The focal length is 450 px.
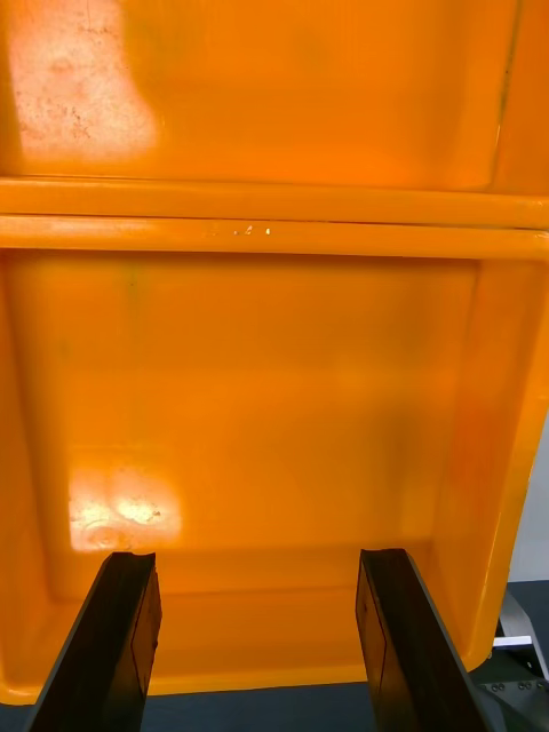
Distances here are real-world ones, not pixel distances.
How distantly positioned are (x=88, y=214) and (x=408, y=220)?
0.152 m

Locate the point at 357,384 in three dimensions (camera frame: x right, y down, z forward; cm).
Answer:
(6.5, 2.1, 31.1)

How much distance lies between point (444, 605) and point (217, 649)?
17.2 cm

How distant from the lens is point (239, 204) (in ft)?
0.689

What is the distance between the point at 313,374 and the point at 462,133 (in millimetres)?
174

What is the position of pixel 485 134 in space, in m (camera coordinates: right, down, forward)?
(0.134, -0.134, 0.269)

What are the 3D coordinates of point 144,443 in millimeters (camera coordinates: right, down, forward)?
(-82, 61, 310)

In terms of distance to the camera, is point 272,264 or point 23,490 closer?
point 272,264

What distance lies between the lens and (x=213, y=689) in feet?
0.981

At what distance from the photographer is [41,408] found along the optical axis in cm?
29.7

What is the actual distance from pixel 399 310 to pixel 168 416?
17.1 cm

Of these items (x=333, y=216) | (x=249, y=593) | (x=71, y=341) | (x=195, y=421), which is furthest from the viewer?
(x=249, y=593)

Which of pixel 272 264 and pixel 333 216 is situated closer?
pixel 333 216

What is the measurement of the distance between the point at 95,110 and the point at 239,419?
206mm

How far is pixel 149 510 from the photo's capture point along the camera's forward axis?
0.327 meters

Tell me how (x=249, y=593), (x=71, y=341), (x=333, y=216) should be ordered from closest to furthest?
1. (x=333, y=216)
2. (x=71, y=341)
3. (x=249, y=593)

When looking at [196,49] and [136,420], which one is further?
[136,420]

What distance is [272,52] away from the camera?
247 millimetres

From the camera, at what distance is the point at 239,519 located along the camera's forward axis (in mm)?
336

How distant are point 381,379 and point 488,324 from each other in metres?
0.076

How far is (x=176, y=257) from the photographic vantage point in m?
0.275

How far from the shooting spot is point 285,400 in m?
0.310

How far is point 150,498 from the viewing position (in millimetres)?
324
